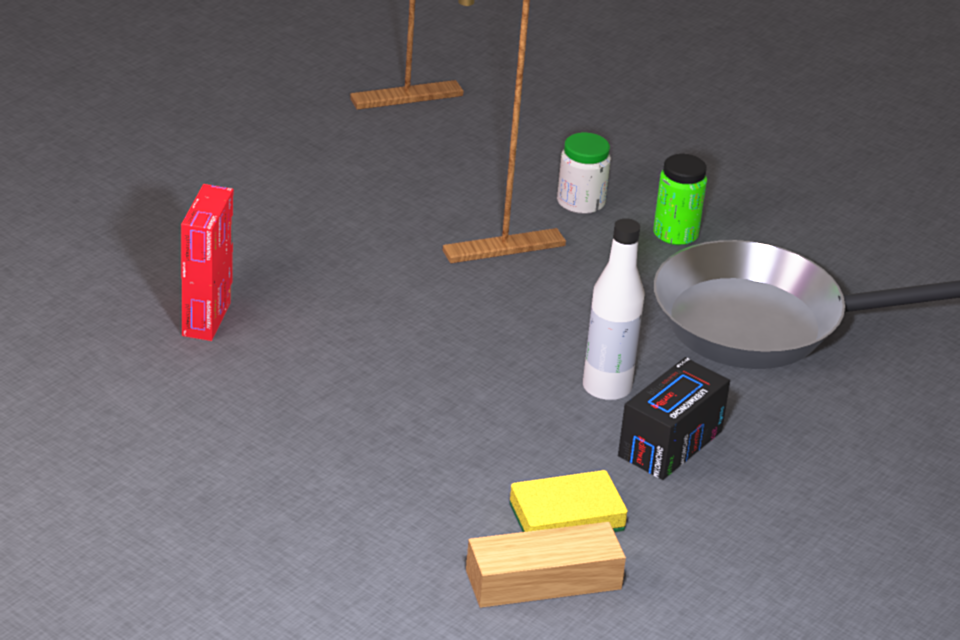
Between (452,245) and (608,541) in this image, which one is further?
(452,245)

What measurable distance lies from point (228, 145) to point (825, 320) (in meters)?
0.858

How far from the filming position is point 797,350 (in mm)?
2881

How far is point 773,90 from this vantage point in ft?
11.374

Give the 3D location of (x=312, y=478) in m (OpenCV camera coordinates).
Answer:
(-0.190, 0.180, 2.681)

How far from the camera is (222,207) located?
2819 mm

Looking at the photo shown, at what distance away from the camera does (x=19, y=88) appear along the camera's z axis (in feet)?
10.911

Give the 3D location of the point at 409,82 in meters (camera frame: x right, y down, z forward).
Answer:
(-0.100, -0.337, 3.358)

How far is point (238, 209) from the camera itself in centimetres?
311.5

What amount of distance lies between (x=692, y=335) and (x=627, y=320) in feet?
0.480

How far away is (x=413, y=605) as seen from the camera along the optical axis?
2.522 metres

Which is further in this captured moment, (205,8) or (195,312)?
(205,8)

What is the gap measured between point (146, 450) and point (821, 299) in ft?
2.904

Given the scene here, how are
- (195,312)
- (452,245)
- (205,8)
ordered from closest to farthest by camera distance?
(195,312) < (452,245) < (205,8)

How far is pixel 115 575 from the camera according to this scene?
2.528 meters

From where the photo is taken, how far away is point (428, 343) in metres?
2.904

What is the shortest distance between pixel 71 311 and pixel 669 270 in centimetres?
75.1
